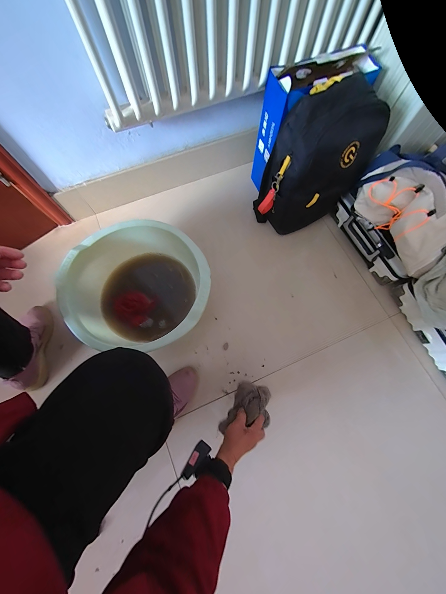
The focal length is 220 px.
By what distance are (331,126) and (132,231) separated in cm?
56.2

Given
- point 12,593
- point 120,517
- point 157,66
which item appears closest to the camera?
point 12,593

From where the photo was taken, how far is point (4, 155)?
20.97 inches

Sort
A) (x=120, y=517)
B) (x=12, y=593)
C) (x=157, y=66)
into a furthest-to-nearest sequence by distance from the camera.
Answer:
(x=120, y=517) → (x=157, y=66) → (x=12, y=593)

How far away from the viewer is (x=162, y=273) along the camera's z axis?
69.8 centimetres

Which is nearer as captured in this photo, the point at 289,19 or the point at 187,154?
the point at 289,19

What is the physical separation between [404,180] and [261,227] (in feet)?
1.720

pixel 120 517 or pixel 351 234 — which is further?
pixel 351 234

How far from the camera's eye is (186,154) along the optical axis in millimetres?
769

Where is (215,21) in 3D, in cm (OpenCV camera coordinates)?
(-1.6, -56.8, 45.6)

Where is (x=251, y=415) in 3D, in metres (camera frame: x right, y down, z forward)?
(0.066, 0.276, 0.515)

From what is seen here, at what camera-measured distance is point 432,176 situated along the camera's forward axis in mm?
523

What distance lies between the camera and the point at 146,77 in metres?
0.498

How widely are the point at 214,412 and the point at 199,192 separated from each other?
806mm

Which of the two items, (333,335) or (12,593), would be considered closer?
(12,593)

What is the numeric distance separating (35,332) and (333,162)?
3.037 ft

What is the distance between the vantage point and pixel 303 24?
51.6cm

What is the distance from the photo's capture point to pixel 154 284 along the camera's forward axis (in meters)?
0.688

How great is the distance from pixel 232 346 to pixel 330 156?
1.878ft

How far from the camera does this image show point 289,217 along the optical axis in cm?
71.9

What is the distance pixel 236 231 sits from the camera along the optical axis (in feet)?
3.312

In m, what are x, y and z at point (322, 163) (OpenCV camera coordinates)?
(0.247, -0.331, 0.550)

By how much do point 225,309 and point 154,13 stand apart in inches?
26.34
